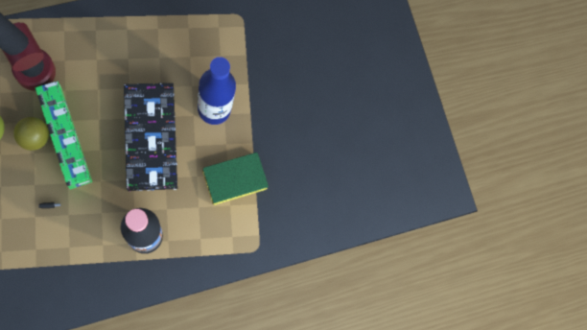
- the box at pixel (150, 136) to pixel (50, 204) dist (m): 0.20
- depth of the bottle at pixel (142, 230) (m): 1.06
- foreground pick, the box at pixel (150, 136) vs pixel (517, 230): box at pixel (150, 136)
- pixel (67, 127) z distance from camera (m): 1.23
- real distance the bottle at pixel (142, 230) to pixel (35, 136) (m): 0.30
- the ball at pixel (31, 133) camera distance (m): 1.21
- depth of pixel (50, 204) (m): 1.23
